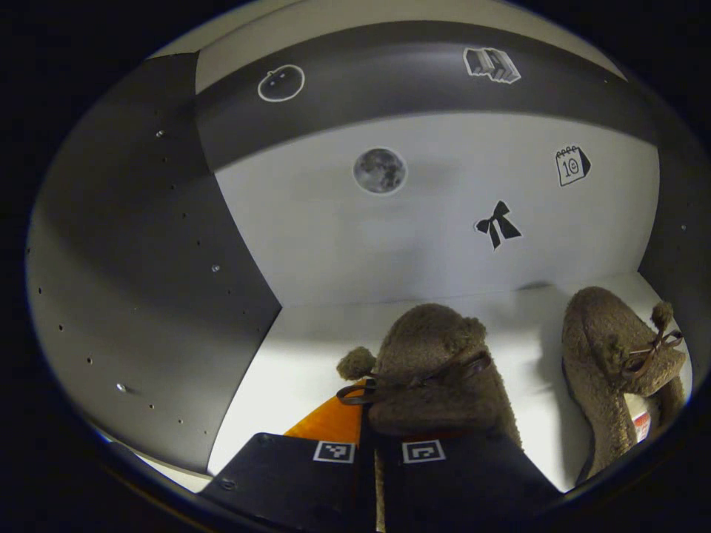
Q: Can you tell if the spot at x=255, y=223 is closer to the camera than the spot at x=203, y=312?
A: no
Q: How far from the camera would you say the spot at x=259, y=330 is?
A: approximately 23.7 centimeters
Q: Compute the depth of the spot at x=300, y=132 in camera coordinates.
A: approximately 14.3 centimeters
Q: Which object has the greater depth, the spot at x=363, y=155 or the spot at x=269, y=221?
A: the spot at x=269, y=221
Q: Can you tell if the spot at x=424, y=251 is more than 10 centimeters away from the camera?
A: yes
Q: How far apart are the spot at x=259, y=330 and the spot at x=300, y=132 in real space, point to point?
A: approximately 22.1 centimeters
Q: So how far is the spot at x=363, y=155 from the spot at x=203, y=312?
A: approximately 19.0 centimeters
